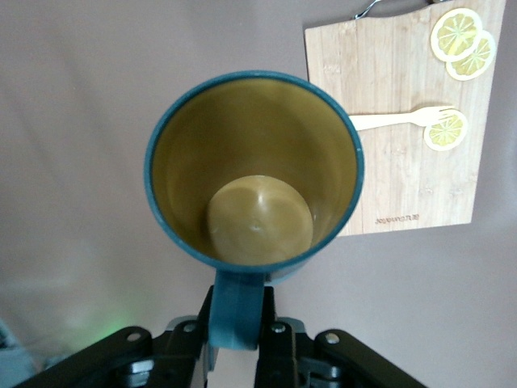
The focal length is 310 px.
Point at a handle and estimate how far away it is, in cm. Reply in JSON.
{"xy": [236, 309], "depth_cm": 11.4}
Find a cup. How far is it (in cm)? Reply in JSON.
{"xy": [254, 170], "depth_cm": 19.5}
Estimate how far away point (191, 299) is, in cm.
66.7
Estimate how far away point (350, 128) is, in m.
0.121
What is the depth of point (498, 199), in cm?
50.8
